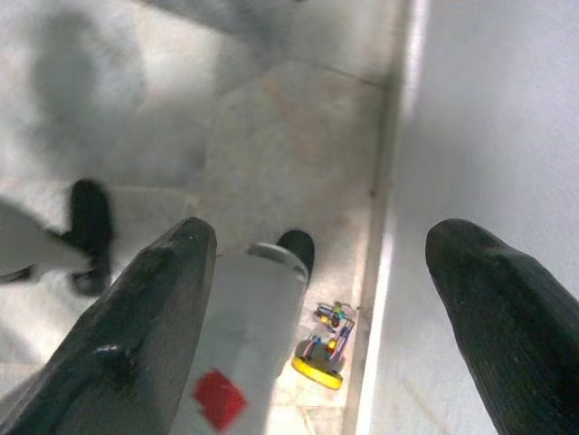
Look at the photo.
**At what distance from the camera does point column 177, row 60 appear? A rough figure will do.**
I'd say 60 cm.

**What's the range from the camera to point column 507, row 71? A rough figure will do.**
30 cm from the camera.

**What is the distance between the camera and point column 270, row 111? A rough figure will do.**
It's roughly 60 cm from the lens.

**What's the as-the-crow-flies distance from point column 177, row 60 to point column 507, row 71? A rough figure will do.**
They're about 48 cm apart.

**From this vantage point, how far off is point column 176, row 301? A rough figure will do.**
Somewhere near 7 cm.

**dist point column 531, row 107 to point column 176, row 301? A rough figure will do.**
Looks like 29 cm.

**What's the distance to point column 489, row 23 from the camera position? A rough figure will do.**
Its depth is about 34 cm.

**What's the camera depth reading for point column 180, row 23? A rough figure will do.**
It's about 59 cm away.

